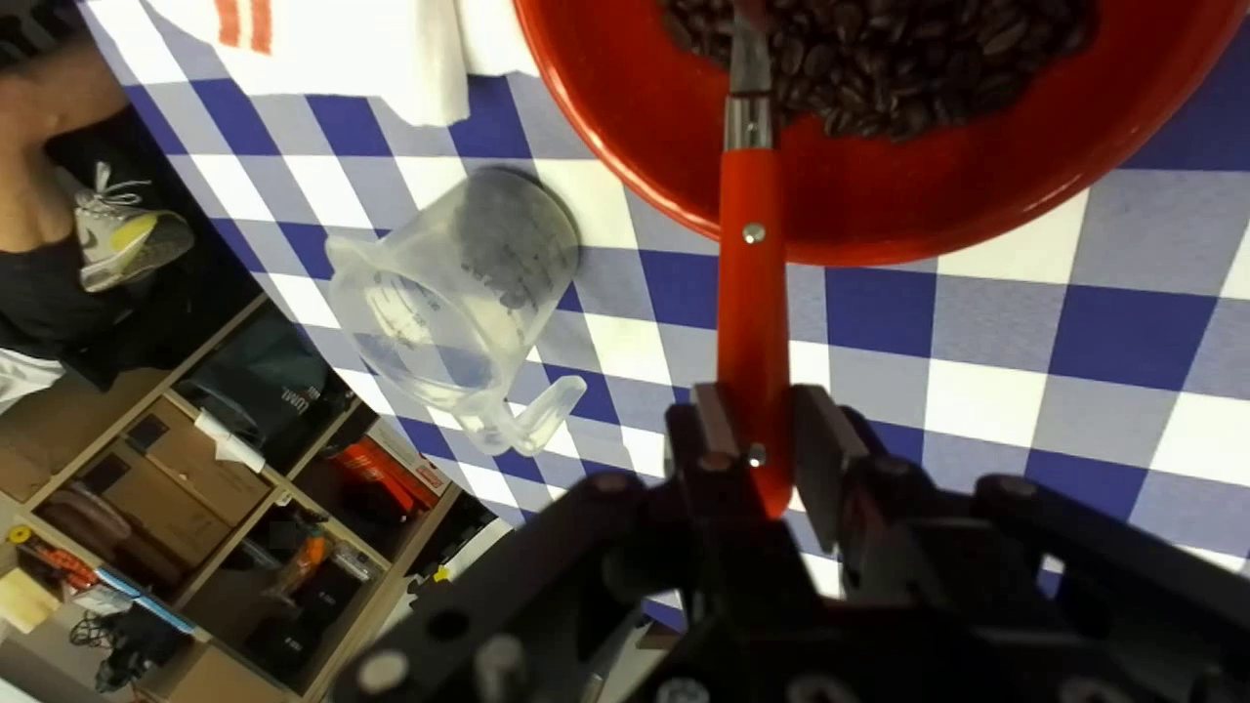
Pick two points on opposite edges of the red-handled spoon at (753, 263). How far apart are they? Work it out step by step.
Real span ≈ 1.5 cm
Edge pixels: (720, 264), (785, 263)
Span in pixels = √((785 - 720)² + (264 - 263)²) = 65 px
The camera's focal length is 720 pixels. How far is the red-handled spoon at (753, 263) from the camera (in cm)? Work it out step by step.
Depth = focal length × real span / span in pixels = 720 × 1.5 / 65 = 16.6 cm
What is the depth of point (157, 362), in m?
1.636
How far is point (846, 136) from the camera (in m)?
0.217
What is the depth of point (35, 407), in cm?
173.9
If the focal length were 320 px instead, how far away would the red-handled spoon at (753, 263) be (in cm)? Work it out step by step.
Depth = focal length × real span / span in pixels = 320 × 1.5 / 65 = 7.4 cm
